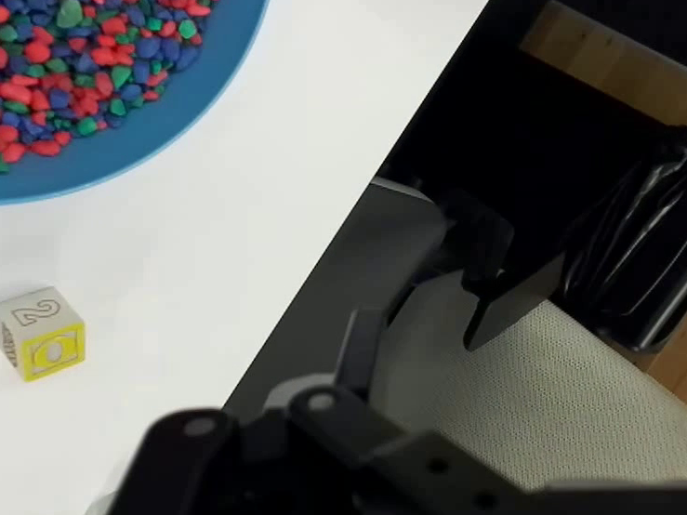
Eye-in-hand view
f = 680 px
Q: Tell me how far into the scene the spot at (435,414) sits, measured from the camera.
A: 113.2 cm.
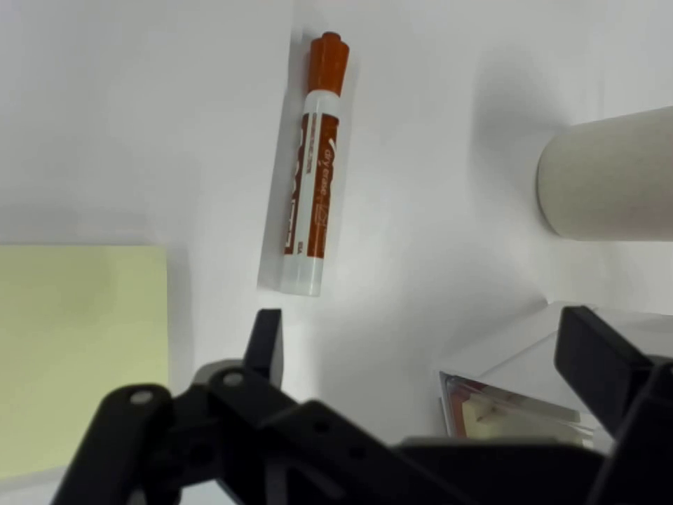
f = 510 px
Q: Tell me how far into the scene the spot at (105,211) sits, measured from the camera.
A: 19.0 cm.
